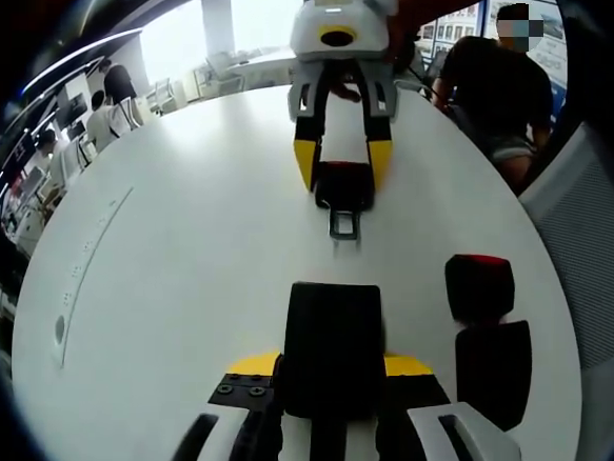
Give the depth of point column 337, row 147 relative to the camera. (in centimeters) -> 26.3 cm.
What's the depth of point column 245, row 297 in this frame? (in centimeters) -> 14.5 cm.
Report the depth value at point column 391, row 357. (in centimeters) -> 8.7 cm.
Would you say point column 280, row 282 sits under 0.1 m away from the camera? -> No.
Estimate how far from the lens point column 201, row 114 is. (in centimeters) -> 45.7 cm.
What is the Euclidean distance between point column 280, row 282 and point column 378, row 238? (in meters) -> 0.082 m.
